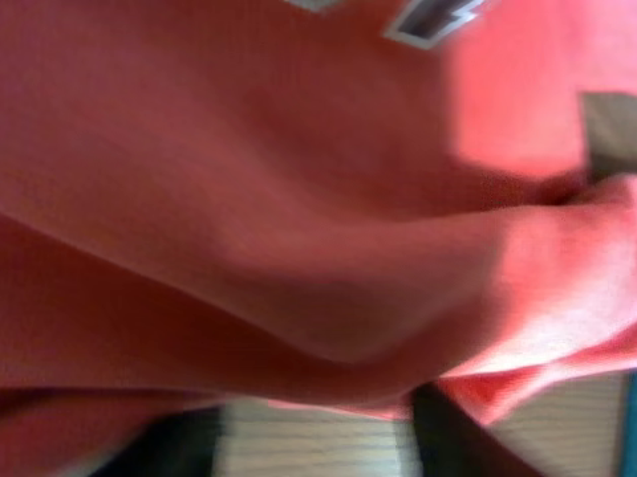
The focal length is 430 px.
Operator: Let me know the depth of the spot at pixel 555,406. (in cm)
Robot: 20.1 cm.
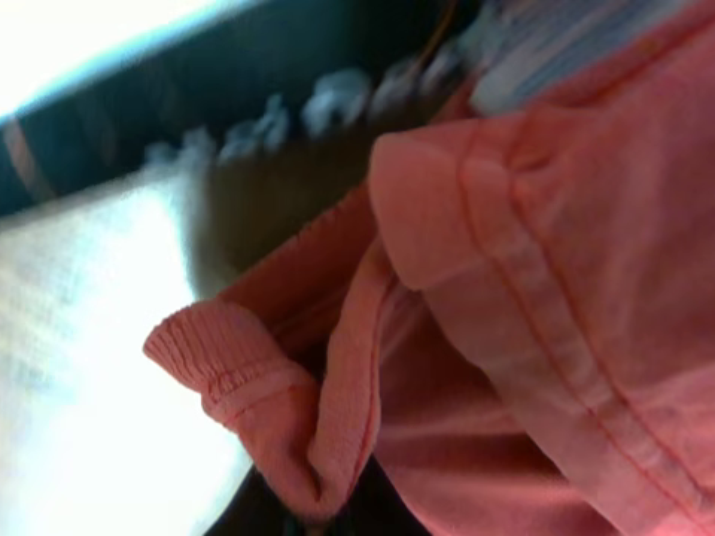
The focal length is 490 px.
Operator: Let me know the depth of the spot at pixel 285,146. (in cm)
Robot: 8.9 cm.
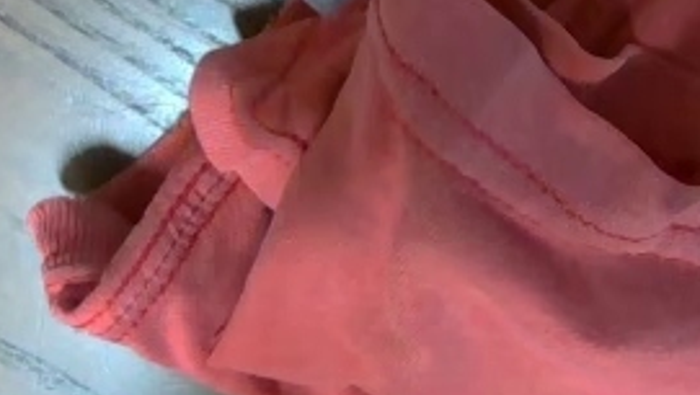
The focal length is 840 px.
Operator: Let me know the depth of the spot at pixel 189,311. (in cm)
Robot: 15.8 cm.
